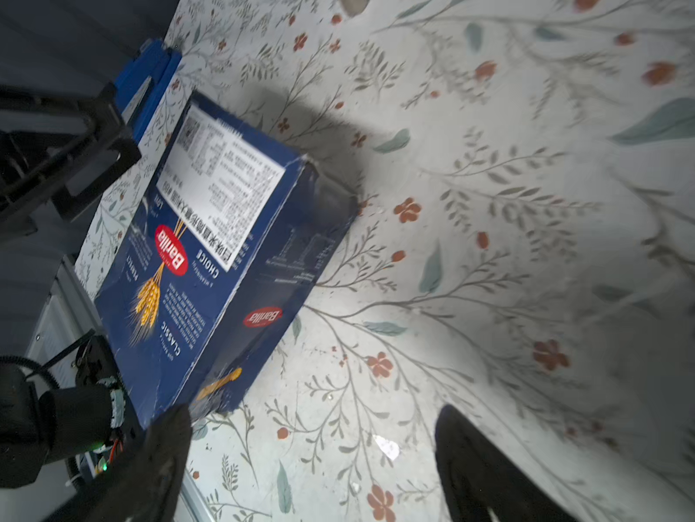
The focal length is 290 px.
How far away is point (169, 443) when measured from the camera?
7.4 cm

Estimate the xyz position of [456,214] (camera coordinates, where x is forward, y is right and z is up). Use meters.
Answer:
(0.187, 0.065, 0.027)

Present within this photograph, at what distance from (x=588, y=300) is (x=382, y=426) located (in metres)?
0.125

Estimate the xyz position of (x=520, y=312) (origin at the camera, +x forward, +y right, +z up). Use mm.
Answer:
(166, 89, -25)

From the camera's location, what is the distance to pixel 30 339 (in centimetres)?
46.2

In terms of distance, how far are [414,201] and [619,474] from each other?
153 millimetres

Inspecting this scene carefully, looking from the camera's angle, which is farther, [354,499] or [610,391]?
[354,499]

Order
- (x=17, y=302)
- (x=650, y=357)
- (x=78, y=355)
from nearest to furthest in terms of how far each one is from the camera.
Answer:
1. (x=650, y=357)
2. (x=78, y=355)
3. (x=17, y=302)

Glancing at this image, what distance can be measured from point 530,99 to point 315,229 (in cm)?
14.2

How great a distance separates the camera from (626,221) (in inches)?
6.10

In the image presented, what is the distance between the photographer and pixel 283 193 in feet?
0.509

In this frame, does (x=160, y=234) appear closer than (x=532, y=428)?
No

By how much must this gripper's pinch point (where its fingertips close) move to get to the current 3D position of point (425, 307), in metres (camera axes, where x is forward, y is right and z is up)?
(0.092, 0.059, 0.022)

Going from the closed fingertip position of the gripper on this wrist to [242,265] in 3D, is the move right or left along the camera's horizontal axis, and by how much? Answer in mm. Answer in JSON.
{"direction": "left", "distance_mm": 48}

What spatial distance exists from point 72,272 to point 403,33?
1.841 ft

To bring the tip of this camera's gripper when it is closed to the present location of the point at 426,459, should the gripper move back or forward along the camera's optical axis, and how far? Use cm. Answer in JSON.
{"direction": "forward", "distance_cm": 7.9}

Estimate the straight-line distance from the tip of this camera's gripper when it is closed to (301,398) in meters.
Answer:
0.128

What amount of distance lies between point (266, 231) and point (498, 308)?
0.133 meters

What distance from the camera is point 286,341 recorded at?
0.226 meters

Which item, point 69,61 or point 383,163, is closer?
point 383,163

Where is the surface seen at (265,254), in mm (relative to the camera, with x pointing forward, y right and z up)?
(162, -48, 4)

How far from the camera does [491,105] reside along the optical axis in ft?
0.620

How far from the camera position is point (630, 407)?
5.69 inches

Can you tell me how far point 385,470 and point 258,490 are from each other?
10.5cm

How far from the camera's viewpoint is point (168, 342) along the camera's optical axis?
18.3 centimetres

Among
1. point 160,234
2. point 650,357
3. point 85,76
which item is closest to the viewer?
point 650,357

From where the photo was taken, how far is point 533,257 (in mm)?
168
